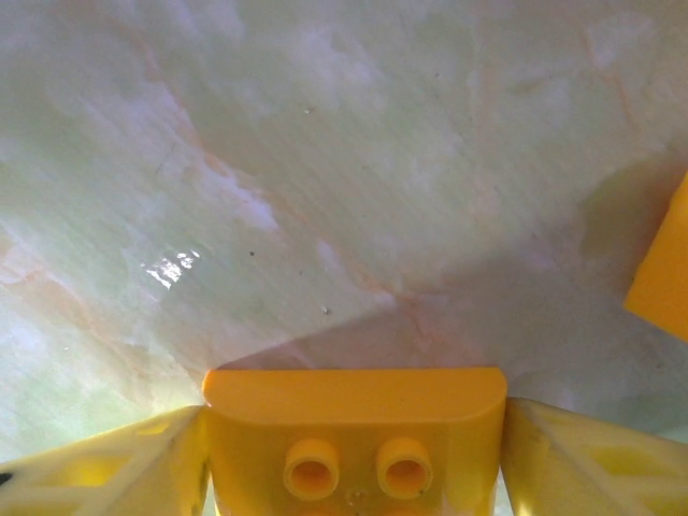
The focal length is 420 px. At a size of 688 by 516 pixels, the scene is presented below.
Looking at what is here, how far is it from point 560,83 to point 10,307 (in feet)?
0.39

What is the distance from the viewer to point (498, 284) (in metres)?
0.09

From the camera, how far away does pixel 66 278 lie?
0.281ft

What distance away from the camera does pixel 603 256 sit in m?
0.09

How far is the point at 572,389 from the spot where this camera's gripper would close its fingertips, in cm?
4.9

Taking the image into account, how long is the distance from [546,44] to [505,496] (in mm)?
100

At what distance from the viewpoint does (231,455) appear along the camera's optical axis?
8.0 cm

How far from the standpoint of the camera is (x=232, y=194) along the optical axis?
0.267 feet

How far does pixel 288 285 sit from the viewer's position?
86mm

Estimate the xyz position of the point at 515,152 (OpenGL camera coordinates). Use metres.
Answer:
(0.032, 0.020, -0.080)

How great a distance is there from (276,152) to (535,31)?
0.05 meters

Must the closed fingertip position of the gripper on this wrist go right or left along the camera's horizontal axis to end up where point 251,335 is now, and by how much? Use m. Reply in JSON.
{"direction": "left", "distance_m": 0.022}

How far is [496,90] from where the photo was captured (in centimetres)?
7.7

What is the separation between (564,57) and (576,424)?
2.63 inches

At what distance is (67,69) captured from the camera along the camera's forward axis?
0.07 meters

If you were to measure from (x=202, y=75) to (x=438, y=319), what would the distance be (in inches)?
2.61

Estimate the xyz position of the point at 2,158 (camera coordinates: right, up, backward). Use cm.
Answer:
(-6.6, 1.9, -7.9)

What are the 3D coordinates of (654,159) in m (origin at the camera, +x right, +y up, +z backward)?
(0.060, 0.019, -0.081)

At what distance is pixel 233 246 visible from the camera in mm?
84

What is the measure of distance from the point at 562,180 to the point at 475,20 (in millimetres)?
34

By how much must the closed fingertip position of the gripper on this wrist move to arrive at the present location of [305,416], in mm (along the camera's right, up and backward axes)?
(-9, 7, 15)
